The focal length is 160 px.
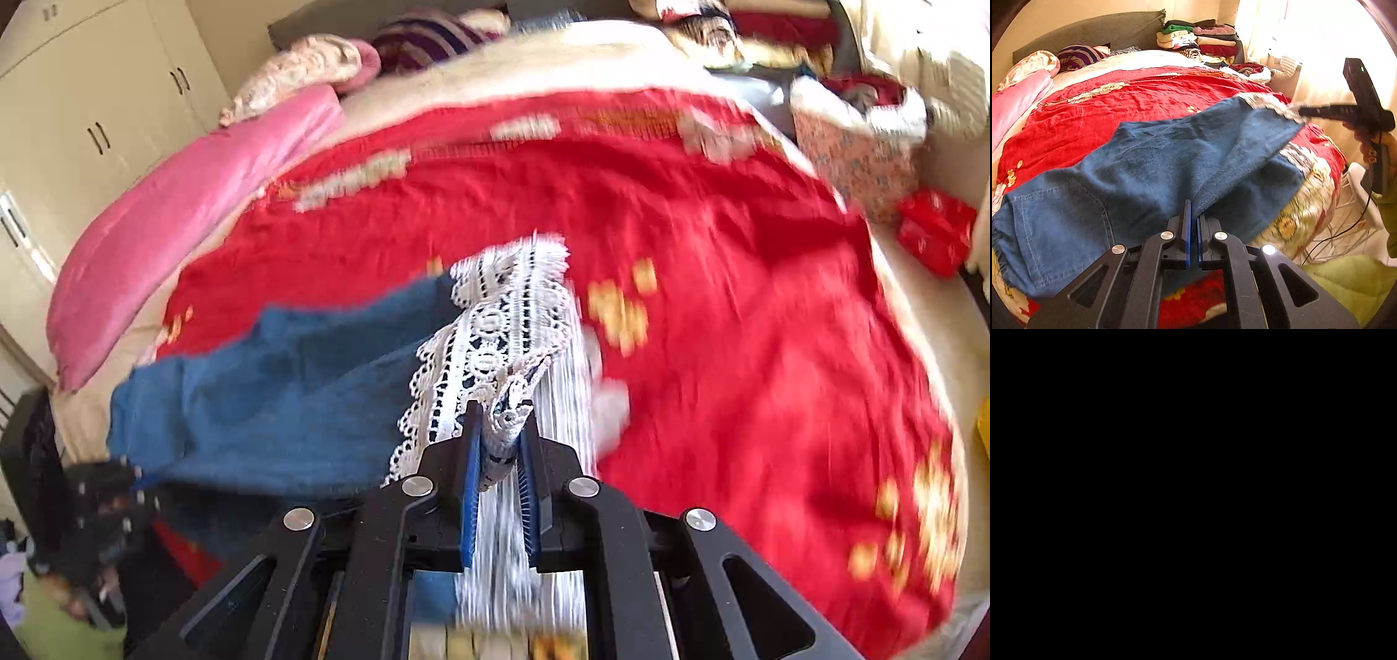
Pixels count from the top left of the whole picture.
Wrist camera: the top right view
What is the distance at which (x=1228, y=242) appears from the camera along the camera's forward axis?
0.239 ft

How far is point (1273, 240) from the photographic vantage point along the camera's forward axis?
154mm

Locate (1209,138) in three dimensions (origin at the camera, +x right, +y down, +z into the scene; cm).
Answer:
(2.2, -3.8, 21.0)

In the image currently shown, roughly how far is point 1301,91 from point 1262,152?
1579mm

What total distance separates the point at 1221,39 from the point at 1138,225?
203.1 centimetres

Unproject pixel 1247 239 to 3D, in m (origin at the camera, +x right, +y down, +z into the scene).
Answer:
(0.058, 0.079, 0.147)

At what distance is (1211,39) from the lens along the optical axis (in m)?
1.320

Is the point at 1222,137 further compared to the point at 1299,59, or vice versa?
the point at 1299,59

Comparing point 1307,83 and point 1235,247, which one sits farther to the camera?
point 1307,83

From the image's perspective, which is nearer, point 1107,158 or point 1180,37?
point 1107,158

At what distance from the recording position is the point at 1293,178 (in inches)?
8.23

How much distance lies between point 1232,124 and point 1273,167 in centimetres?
9.3

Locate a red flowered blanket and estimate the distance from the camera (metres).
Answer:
(1118, 111), 0.283 metres

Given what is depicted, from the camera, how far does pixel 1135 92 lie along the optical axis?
0.358 metres

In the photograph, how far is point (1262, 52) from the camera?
1327mm

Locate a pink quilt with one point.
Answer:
[1014, 104]

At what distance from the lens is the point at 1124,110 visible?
0.290 metres

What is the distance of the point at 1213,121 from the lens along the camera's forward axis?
235mm

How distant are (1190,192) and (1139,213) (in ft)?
0.174

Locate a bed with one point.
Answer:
(1154, 57)
